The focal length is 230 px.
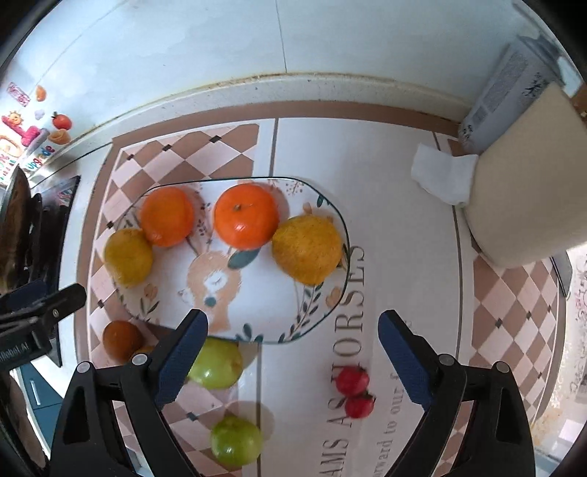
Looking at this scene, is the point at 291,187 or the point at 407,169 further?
the point at 407,169

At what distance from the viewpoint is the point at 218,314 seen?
0.689 feet

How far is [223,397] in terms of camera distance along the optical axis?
0.666 feet

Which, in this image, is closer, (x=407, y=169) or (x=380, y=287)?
(x=380, y=287)

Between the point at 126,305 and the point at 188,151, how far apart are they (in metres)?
0.217

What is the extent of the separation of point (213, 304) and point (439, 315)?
242mm

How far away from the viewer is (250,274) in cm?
22.1

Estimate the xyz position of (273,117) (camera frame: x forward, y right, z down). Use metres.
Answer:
(0.269, -0.025, -0.179)

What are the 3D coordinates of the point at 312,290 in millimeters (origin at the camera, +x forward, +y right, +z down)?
(209, 19, 39)

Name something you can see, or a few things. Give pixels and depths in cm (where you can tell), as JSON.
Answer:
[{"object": "patterned plate", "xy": [264, 304], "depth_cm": 21.2}, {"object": "grey box", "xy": [506, 92]}, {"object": "cream container", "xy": [524, 191]}, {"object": "white tissue", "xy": [440, 176], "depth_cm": 22.2}]

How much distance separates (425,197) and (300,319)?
7.81 inches

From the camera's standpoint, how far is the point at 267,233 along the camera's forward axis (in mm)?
194

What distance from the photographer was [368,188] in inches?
9.36

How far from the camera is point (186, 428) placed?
194mm

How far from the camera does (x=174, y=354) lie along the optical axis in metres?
0.076

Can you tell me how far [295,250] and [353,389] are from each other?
0.141m

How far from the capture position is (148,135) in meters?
0.290
